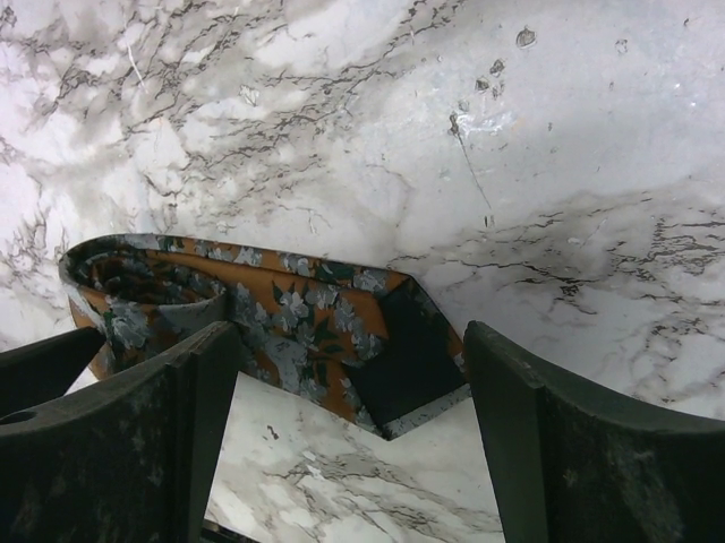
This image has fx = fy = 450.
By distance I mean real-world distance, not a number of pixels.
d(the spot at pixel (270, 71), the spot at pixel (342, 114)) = 4.2 cm
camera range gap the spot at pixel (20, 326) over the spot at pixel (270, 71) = 19.6 cm
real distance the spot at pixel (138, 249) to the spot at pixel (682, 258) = 26.2 cm
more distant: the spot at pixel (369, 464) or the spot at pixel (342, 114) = the spot at pixel (369, 464)
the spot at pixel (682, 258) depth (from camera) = 13.9 cm
